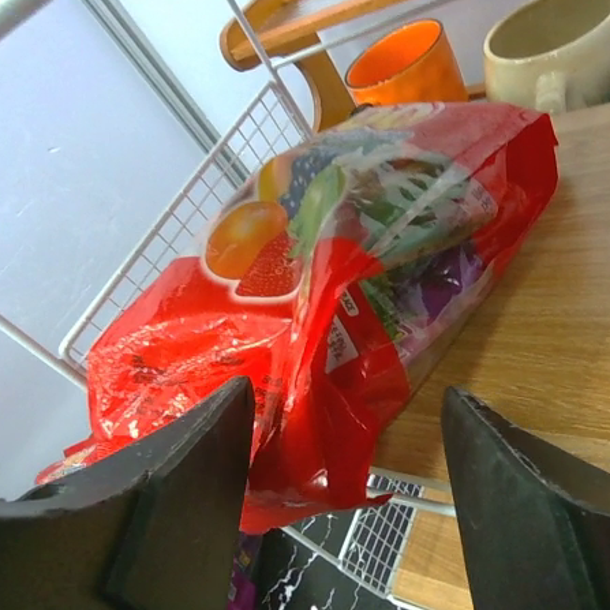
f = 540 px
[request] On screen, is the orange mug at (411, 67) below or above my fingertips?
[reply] above
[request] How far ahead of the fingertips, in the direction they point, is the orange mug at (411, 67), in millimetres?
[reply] approx. 323 mm
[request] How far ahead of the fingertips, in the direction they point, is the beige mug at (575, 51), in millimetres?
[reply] approx. 233 mm
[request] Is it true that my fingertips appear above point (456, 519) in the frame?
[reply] yep
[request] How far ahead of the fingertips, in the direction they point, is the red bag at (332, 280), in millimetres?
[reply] approx. 14 mm
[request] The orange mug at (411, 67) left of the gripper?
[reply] nope
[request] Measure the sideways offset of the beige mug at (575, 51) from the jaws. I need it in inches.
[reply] right: 5.2 in
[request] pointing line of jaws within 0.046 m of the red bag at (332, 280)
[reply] yep
